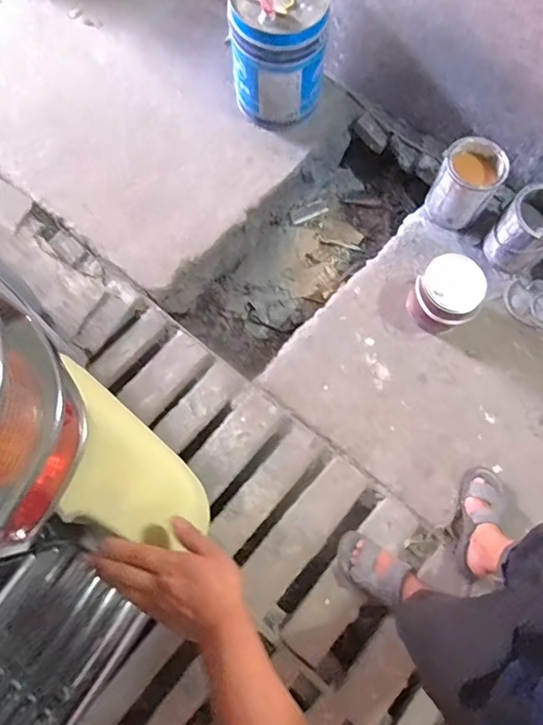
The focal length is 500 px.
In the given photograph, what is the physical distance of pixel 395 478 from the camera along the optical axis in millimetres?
1280

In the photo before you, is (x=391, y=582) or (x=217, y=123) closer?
(x=391, y=582)

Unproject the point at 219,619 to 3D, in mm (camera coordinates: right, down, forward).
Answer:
(-47, 237, 465)

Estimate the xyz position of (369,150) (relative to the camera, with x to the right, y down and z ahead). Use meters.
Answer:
(0.335, -0.724, 1.663)

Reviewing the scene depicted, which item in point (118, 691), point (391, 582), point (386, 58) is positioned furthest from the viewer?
point (386, 58)

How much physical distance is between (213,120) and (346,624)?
4.902 feet

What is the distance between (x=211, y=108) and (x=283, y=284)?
1.973 feet

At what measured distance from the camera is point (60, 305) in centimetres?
142.7

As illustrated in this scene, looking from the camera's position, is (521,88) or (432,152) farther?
(432,152)

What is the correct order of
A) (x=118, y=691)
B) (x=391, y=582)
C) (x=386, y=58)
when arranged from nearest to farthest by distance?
(x=391, y=582) → (x=118, y=691) → (x=386, y=58)

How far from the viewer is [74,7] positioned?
175.8 cm

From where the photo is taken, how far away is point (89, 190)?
154.4 cm

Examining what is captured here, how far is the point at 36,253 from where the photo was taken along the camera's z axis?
1.48 metres

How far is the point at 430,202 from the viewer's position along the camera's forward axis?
1.46 meters

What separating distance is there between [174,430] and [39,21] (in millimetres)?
1443

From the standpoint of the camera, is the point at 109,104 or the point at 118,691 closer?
the point at 118,691

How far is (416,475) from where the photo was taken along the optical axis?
4.198 feet

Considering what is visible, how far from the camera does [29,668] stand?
0.64 m

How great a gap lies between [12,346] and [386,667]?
1.13m

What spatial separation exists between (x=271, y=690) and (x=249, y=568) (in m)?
0.84

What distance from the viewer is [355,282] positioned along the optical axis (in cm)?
141.5

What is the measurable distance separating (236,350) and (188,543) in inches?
44.41

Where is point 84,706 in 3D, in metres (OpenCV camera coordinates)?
(-0.232, 0.429, 0.636)
